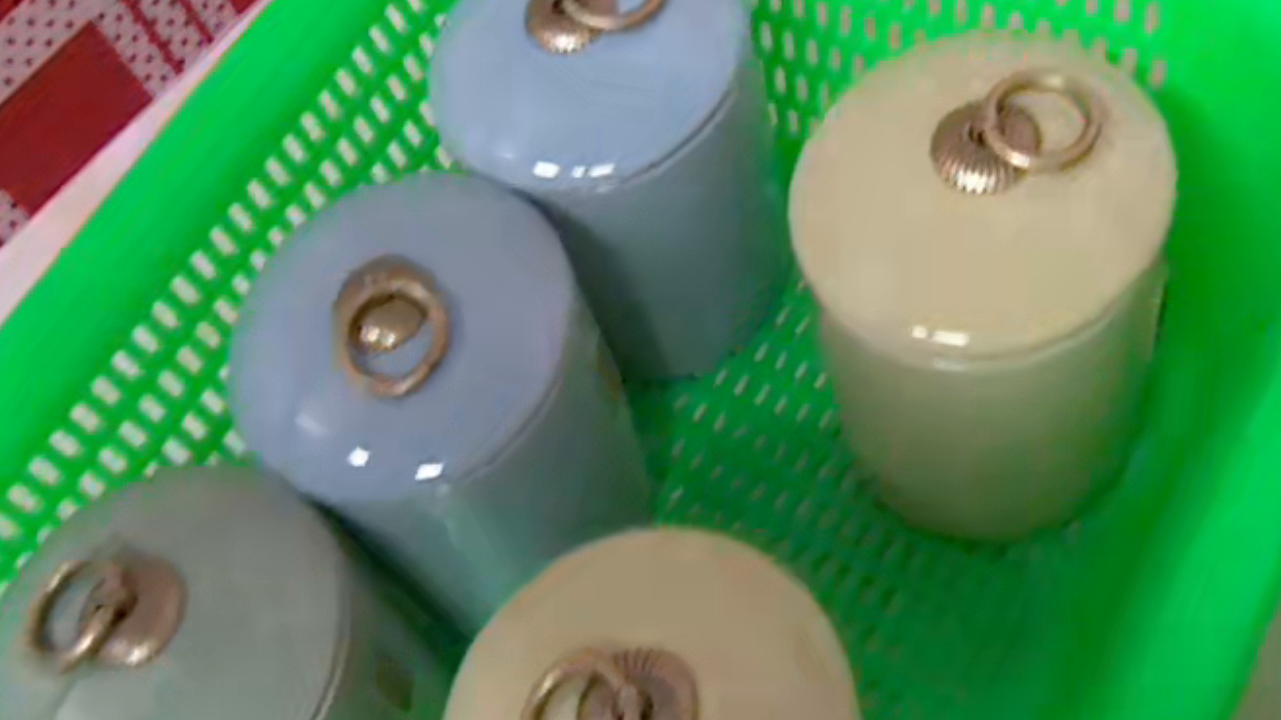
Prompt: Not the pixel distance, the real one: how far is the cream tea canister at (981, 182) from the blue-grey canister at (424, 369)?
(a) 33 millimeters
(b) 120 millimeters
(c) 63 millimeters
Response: (b)

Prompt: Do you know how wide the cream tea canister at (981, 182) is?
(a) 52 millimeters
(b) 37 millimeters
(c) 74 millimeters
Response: (c)

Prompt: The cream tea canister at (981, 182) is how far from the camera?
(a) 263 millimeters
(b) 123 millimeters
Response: (a)

